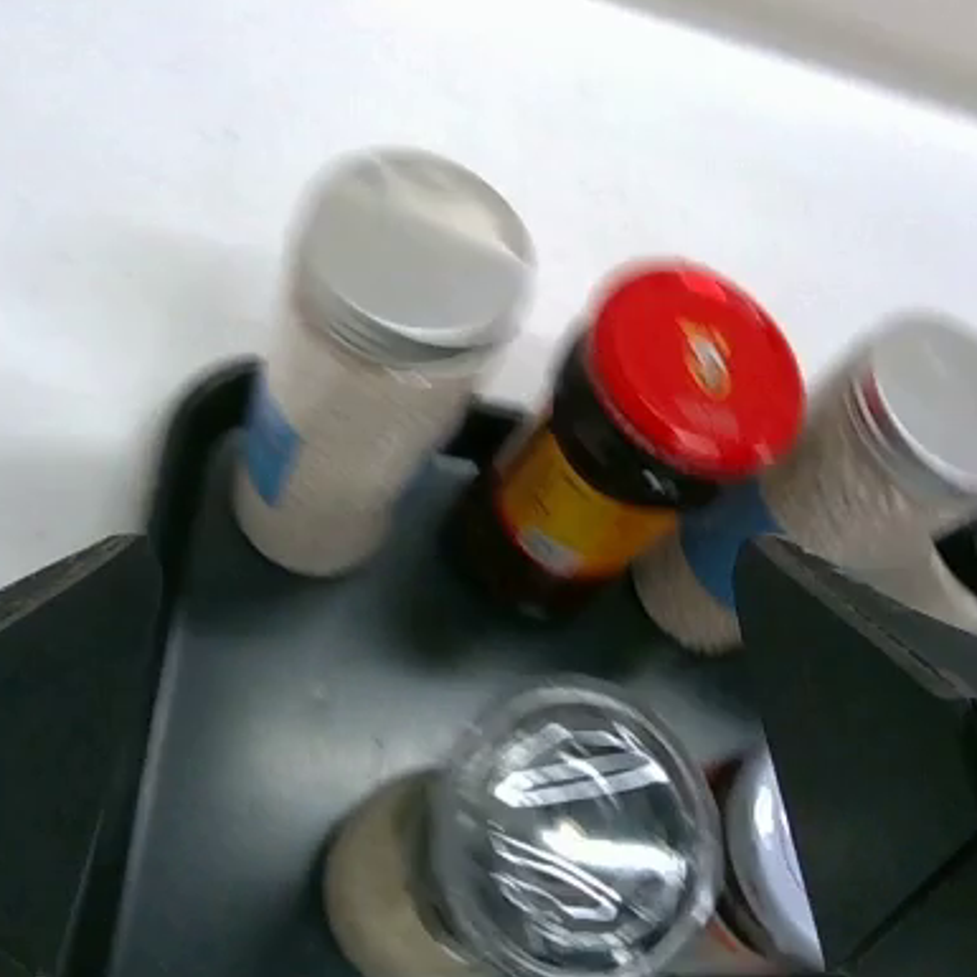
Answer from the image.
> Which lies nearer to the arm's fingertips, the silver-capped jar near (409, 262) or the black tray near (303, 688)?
silver-capped jar
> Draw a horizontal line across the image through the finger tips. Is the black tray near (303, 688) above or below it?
below
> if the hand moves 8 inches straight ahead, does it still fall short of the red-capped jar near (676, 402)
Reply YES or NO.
NO
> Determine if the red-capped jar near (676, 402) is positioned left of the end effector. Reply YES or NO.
NO
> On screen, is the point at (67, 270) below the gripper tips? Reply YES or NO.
NO
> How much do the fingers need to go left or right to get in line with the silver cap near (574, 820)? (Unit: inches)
1.0 right
